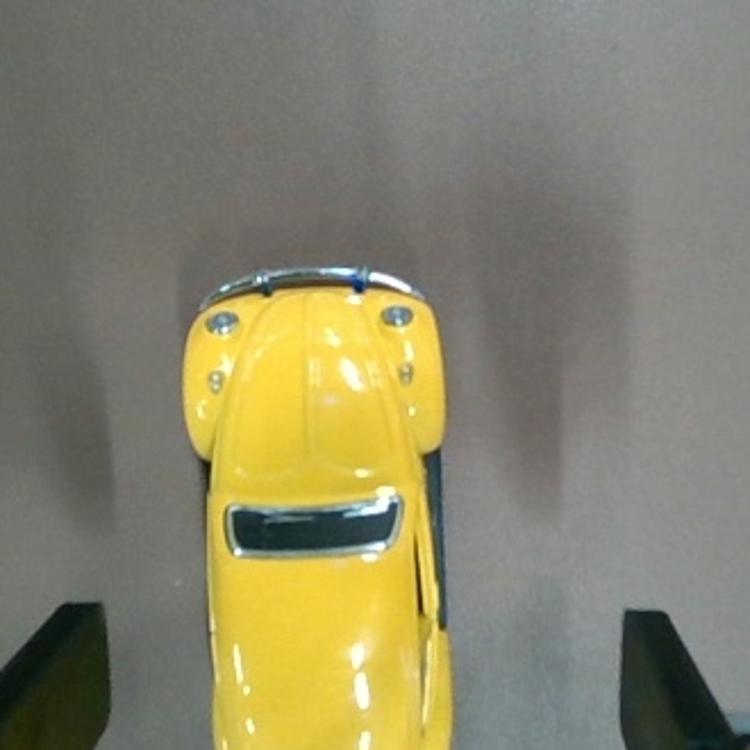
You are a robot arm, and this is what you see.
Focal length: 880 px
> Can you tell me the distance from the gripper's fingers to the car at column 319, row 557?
3.0 cm
